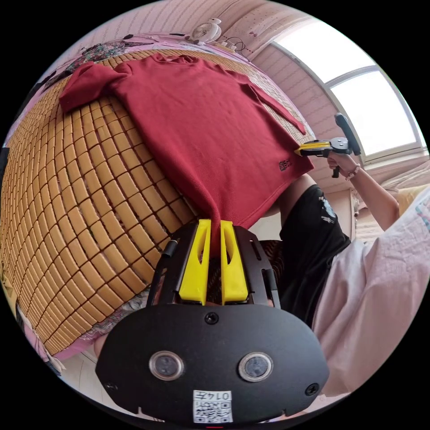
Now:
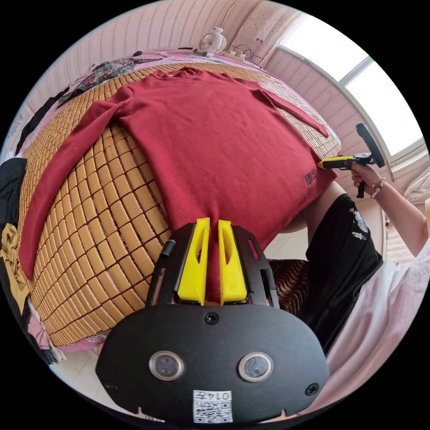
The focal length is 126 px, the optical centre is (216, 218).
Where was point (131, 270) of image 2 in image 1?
[128, 249]
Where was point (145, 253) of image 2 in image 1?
[143, 230]
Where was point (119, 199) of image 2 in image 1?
[114, 179]
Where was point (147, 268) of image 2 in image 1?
[145, 244]
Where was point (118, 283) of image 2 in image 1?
[114, 264]
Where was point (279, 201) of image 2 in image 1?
[258, 183]
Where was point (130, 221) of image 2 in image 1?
[126, 200]
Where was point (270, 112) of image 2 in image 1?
[254, 105]
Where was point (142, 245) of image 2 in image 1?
[139, 223]
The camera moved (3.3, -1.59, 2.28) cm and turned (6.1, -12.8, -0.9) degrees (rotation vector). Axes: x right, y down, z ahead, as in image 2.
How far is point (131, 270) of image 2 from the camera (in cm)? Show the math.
Match in image 1: (128, 249)
Lens distortion: too large to triangulate
Depth ≈ 14.9 cm
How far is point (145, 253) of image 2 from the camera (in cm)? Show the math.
Match in image 1: (143, 230)
Lens distortion: too large to triangulate
Depth ≈ 16.0 cm
